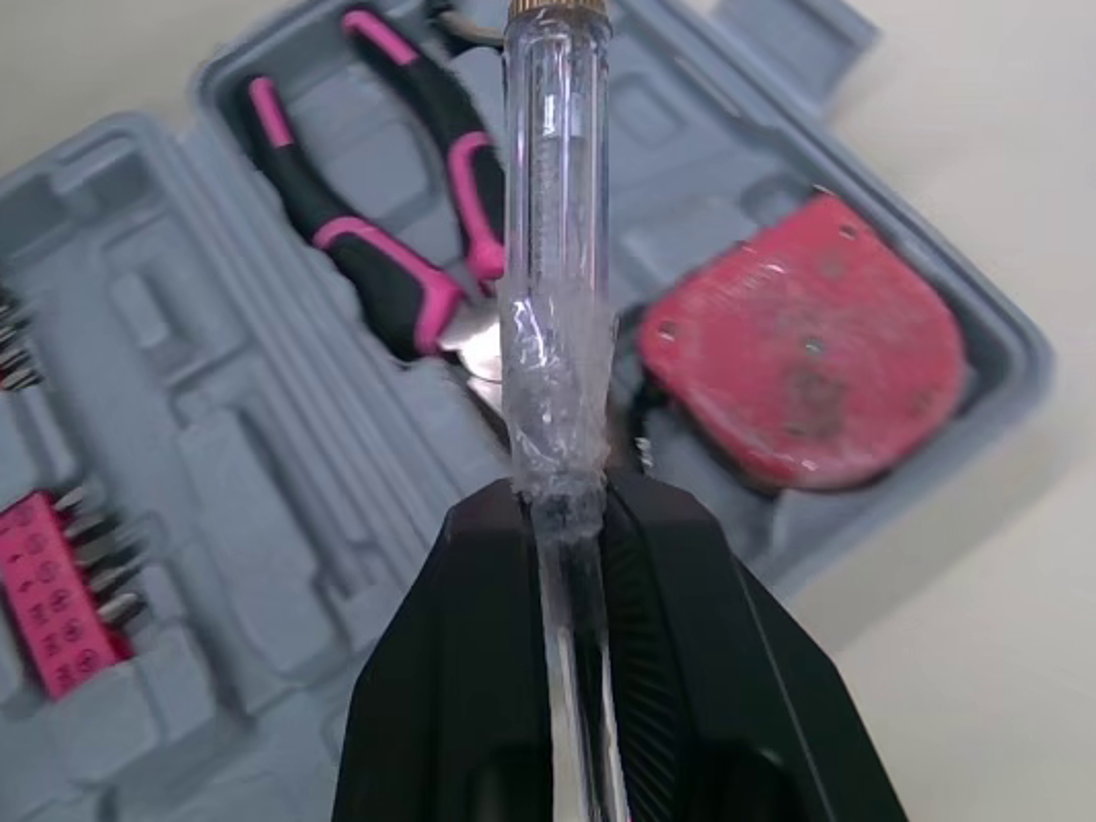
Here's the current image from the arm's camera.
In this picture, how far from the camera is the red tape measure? approximately 0.165 m
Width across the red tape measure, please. approximately 0.057 m
